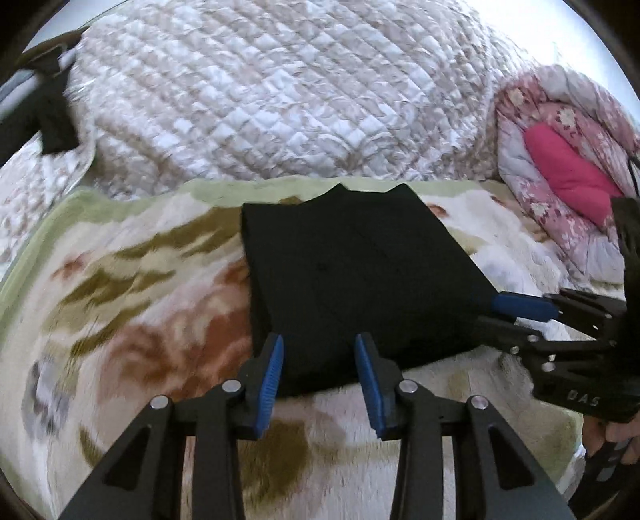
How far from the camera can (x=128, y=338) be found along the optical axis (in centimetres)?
15.2

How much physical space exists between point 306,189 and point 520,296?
286 mm

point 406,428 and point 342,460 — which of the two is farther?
point 342,460

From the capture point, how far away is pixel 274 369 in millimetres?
92

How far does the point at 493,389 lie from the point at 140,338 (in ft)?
0.935

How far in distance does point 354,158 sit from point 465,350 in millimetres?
337

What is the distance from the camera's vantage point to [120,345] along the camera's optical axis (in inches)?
5.65

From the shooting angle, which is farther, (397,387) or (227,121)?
(227,121)

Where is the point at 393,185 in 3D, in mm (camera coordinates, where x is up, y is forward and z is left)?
(147, 369, -126)

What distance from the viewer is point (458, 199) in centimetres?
35.6

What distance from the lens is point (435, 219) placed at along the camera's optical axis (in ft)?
0.815

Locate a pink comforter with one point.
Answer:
[560, 160]

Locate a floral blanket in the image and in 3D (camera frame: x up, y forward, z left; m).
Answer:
(132, 320), at (-0.039, 0.163, 0.156)

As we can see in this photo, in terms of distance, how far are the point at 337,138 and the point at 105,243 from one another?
0.359 metres

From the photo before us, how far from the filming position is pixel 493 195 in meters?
0.355

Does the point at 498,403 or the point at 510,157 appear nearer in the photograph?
the point at 498,403

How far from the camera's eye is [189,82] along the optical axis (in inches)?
10.13

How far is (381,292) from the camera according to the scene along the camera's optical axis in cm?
17.5

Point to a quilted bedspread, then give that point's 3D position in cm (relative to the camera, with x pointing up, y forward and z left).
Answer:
(280, 88), at (29.6, 30.5, 5.7)

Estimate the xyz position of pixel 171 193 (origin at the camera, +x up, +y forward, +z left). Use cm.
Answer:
(11.9, 29.9, 21.1)
